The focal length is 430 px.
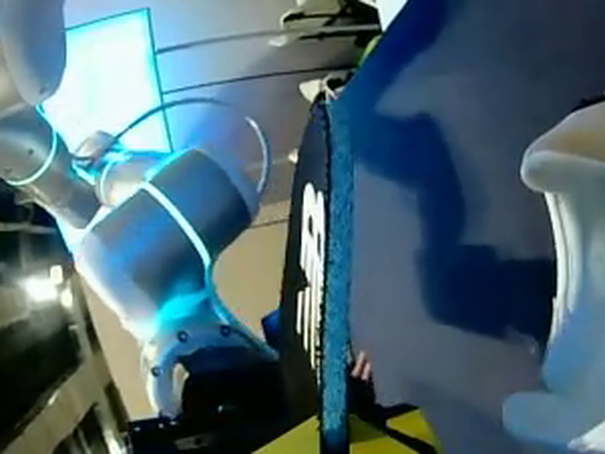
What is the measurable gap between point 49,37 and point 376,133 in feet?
1.529

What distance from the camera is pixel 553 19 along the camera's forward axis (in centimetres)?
24.3

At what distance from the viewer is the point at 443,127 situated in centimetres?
43.5

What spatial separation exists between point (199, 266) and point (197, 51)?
1.967 meters

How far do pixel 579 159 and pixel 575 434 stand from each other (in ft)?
0.344

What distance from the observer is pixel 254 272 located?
230.1 cm

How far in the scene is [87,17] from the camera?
2004 millimetres

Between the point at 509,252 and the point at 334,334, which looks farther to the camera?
the point at 509,252

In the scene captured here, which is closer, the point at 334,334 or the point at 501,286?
the point at 334,334

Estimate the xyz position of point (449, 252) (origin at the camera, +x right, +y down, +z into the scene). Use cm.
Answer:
(17.2, 2.8, 47.7)

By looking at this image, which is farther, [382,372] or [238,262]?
[238,262]

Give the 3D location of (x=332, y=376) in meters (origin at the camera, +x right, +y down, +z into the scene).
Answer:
(0.006, 0.033, 0.091)

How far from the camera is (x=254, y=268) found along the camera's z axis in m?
2.301

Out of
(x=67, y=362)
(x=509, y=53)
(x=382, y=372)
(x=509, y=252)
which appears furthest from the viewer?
(x=67, y=362)

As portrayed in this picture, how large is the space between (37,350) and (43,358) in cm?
15.7

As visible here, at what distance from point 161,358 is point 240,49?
2062 mm

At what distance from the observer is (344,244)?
98mm

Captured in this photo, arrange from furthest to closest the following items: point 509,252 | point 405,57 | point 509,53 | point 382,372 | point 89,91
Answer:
point 89,91, point 382,372, point 405,57, point 509,252, point 509,53

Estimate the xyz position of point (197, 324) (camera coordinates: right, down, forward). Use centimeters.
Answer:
(-8.4, 7.6, 32.3)

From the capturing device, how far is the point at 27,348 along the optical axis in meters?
4.582

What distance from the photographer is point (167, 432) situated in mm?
186

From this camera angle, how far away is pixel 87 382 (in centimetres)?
572.3

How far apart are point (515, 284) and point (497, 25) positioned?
0.775ft
